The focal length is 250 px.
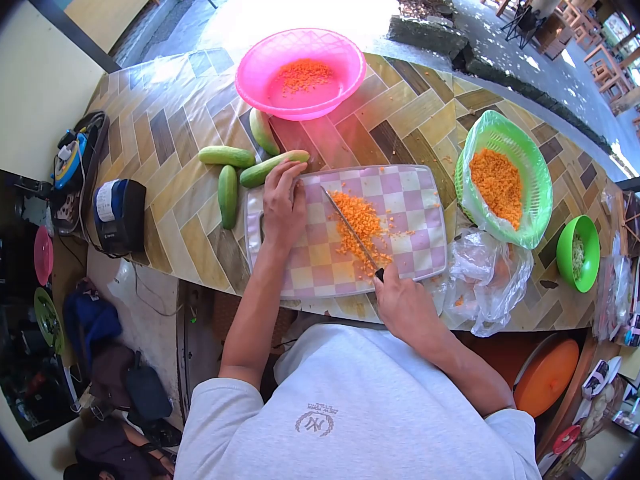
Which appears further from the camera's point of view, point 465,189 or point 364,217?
point 364,217

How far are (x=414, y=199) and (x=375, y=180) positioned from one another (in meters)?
0.08

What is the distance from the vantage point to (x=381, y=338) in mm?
398

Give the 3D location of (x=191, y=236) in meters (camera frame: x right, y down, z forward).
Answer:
(-0.259, -0.006, 0.450)

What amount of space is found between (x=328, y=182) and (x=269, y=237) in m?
0.14

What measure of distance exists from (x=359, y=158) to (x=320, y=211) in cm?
12.9

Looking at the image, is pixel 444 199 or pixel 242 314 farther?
pixel 444 199

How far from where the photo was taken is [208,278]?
0.44 metres

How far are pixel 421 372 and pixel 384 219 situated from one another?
0.26 m

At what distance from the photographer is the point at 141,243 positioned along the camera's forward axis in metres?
0.45

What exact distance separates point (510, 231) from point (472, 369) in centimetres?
21.9

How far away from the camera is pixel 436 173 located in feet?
1.46

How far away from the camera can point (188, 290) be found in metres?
0.69

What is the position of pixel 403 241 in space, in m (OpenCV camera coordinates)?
(0.147, 0.002, 0.418)

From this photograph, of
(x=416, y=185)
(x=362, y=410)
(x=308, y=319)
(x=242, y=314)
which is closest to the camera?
(x=362, y=410)

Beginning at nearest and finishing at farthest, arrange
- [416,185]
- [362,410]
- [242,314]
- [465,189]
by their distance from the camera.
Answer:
[362,410], [465,189], [242,314], [416,185]

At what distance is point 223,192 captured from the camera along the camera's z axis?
0.41 m

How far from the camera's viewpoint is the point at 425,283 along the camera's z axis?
16.84 inches

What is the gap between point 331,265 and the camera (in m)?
0.42

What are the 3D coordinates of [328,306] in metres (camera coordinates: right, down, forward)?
(0.015, 0.118, 0.428)

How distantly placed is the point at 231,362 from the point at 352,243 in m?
0.29

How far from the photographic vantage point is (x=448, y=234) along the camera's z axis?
441 millimetres
